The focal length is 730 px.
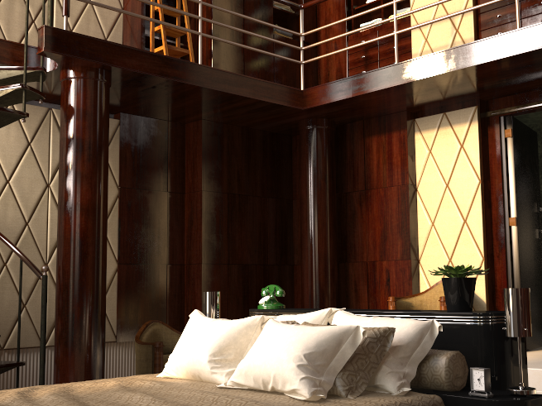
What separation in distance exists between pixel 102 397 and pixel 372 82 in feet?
11.1

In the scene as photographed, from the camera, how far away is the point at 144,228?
6.03 m

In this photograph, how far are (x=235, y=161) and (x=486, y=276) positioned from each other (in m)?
2.36

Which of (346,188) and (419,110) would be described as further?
(346,188)

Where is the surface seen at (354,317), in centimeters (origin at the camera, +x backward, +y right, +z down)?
(-313, 36, 49)

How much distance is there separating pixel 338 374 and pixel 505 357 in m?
0.73

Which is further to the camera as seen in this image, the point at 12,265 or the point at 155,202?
the point at 155,202

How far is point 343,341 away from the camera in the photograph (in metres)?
2.69

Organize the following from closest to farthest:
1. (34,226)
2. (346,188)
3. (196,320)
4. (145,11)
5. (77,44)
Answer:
(196,320) < (77,44) < (34,226) < (145,11) < (346,188)

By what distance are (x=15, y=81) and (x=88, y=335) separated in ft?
5.51

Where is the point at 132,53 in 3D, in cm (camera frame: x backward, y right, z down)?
(-488, -91, -99)

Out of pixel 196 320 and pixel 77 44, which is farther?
pixel 77 44

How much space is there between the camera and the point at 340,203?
6424 millimetres

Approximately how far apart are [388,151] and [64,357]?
3023 mm

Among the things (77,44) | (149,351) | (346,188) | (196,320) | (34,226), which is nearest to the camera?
(196,320)

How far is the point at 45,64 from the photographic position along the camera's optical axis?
16.1ft

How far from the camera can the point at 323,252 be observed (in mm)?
6104

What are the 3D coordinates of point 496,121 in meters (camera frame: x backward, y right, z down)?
(-5.58, 1.74, -0.62)

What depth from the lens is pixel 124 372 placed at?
5827 millimetres

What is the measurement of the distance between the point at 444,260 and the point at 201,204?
2041mm

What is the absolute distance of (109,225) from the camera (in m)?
5.83

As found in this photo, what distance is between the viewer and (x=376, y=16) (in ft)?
22.5

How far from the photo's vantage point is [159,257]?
610cm
